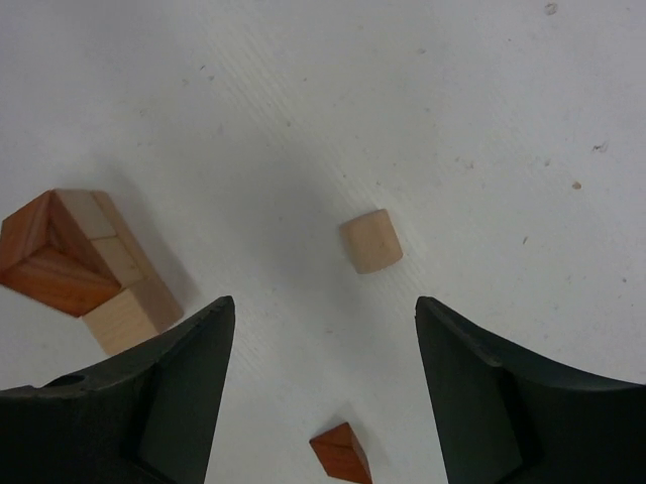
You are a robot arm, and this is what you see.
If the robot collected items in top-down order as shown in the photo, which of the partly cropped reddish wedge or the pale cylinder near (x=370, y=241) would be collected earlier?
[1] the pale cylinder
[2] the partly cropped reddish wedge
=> 1
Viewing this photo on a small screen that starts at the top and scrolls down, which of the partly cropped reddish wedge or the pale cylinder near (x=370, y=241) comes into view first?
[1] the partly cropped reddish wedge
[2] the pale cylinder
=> 2
